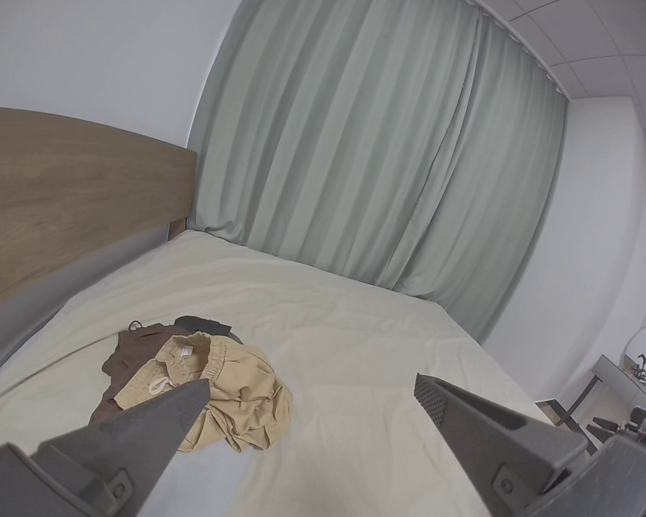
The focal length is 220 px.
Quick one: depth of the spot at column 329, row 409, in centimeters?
47.1

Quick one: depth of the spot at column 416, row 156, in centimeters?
133.9

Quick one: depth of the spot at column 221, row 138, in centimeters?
109.6

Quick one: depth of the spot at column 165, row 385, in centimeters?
30.4

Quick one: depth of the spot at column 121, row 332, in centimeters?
38.4

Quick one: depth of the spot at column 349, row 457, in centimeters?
36.0

